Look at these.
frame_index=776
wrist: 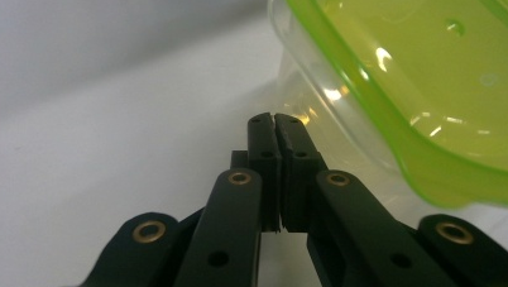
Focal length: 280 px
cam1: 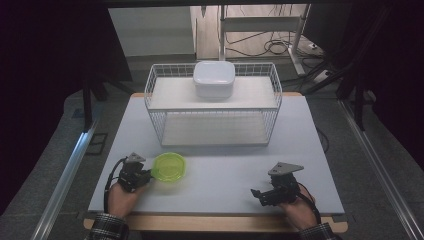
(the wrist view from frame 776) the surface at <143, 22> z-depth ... 13.5 centimeters
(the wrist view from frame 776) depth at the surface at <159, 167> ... 11.0 centimeters
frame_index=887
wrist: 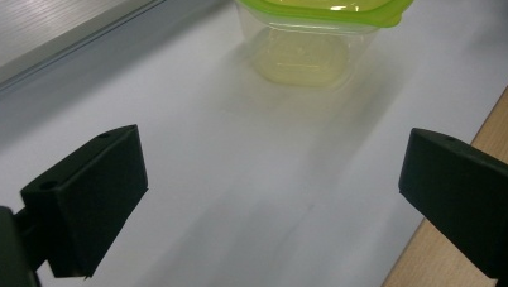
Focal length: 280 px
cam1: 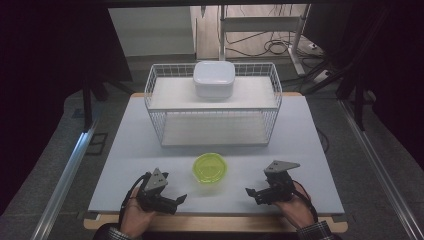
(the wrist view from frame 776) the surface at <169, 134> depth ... 11.6 centimeters
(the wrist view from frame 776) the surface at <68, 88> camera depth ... 11.7 centimeters
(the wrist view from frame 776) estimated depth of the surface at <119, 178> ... 10.7 centimeters
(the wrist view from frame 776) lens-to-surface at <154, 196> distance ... 10.6 centimeters
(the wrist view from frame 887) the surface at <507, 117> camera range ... 17.0 centimeters
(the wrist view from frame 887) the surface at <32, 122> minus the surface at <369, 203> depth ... 2.4 centimeters
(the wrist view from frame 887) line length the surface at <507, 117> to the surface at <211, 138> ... 18.4 centimeters
